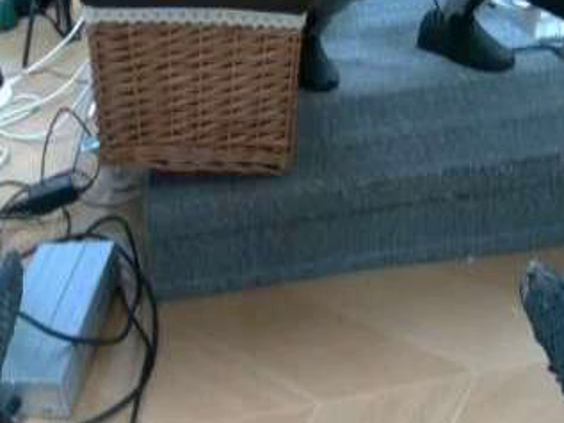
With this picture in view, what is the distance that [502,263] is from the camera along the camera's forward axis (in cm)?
91.4

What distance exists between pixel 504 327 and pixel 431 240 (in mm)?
149

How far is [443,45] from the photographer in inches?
47.73

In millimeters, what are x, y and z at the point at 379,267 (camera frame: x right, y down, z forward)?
(149, 65, 916)

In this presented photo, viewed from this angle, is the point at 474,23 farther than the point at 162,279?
Yes

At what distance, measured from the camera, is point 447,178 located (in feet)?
2.90

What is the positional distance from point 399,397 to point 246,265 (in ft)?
0.89

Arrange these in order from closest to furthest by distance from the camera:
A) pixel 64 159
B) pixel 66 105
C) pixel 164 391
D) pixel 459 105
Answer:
pixel 164 391
pixel 459 105
pixel 64 159
pixel 66 105

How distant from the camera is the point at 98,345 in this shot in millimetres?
769

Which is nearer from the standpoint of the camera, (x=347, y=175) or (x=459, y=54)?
(x=347, y=175)

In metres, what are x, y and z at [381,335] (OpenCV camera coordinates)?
(0.135, 0.128, 0.812)

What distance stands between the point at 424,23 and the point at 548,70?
24.4 cm

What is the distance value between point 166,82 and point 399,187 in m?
0.36

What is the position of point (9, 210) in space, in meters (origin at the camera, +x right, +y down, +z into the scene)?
(-0.532, -0.004, 1.074)

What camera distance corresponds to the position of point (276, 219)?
2.820 ft

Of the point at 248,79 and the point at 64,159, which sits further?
the point at 64,159

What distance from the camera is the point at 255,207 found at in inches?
33.46

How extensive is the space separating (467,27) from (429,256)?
427 mm

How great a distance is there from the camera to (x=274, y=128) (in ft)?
2.85

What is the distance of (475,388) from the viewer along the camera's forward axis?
0.74 m

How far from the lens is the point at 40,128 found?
1.39 meters

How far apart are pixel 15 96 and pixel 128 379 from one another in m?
1.03

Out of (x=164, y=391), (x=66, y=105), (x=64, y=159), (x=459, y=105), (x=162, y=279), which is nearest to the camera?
(x=164, y=391)
